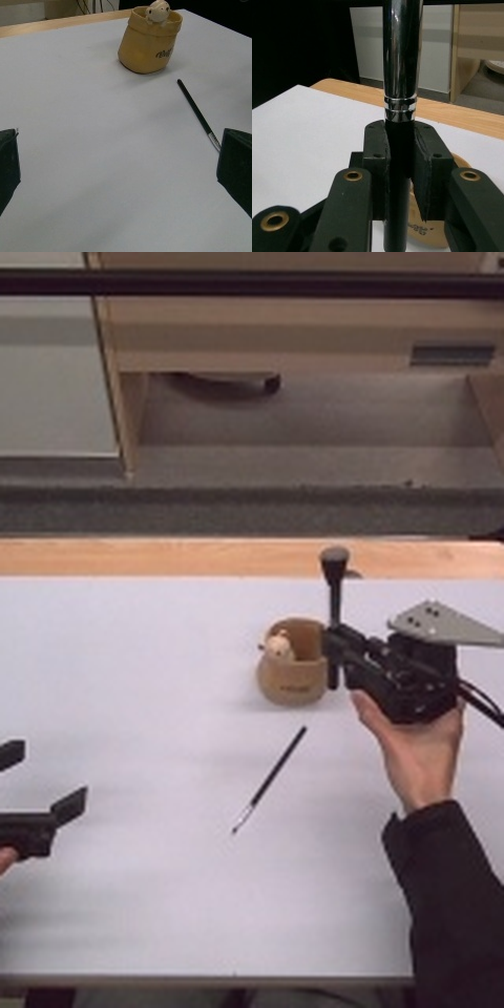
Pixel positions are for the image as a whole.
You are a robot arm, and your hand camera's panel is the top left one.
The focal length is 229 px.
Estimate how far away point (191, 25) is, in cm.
53.9
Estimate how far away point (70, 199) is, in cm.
19.0
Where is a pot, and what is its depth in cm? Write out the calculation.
Position in the image: (149, 41)
Endpoints: (125, 32), (174, 48)
Apparent size = √((174 − 125)² + (48 − 32)²) = 52 px
Real size ≈ 7.7 cm
Distance from the camera = focal length × real size ÷ apparent size = 229 × 7.7 ÷ 52 = 33.9 cm
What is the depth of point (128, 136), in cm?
25.1
